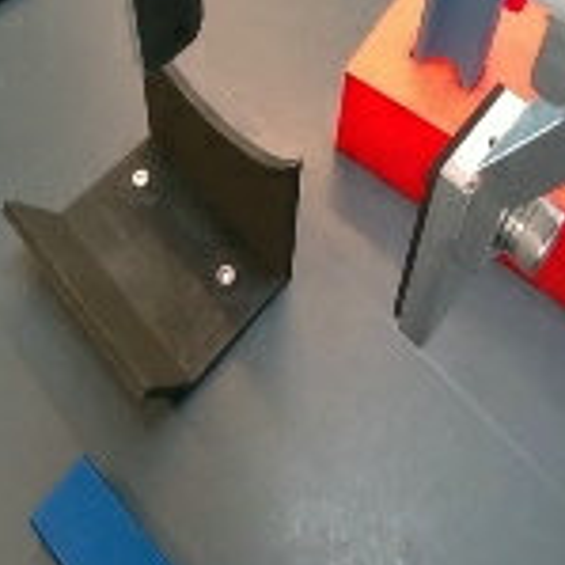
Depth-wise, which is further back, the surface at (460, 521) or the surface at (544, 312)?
The surface at (544, 312)
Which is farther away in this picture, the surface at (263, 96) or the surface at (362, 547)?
The surface at (263, 96)
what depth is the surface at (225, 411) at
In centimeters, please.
Around 30.5 centimetres
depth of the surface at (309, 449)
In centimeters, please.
Around 29.9 centimetres
